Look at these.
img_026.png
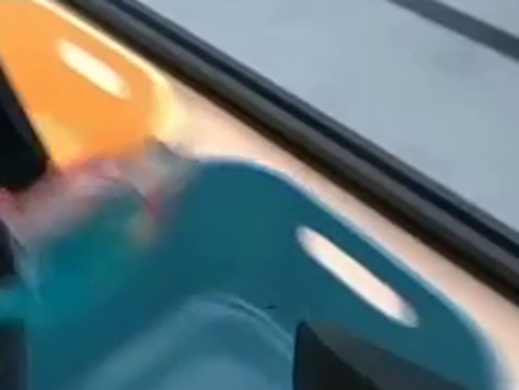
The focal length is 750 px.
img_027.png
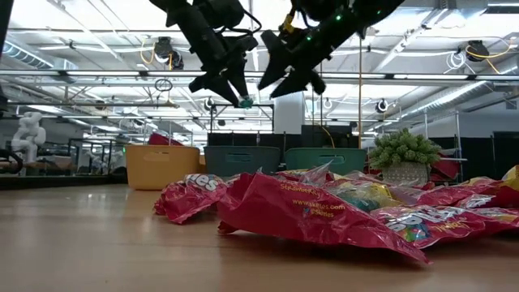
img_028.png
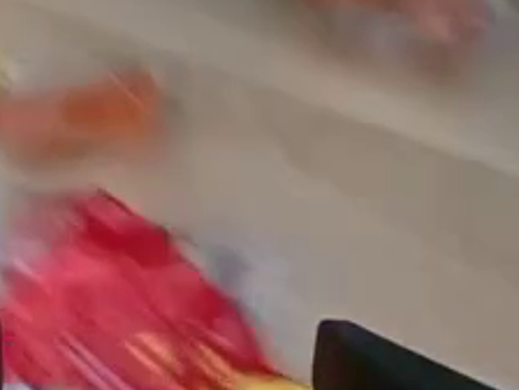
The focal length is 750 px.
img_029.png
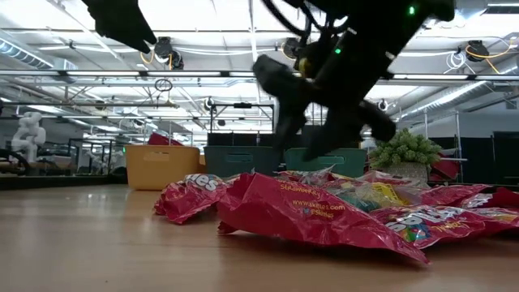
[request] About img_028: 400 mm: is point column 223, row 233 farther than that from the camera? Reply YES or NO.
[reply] NO
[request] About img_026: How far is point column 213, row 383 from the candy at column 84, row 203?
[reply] 100 mm
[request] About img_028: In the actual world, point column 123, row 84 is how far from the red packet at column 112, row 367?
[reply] 80 mm
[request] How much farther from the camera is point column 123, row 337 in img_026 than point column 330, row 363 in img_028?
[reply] 216 mm
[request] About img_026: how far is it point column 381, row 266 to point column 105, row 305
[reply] 108 mm
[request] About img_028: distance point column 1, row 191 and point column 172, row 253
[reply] 54 mm
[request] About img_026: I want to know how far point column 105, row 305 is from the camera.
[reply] 301 mm
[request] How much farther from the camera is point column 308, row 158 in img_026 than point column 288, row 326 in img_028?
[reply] 233 mm
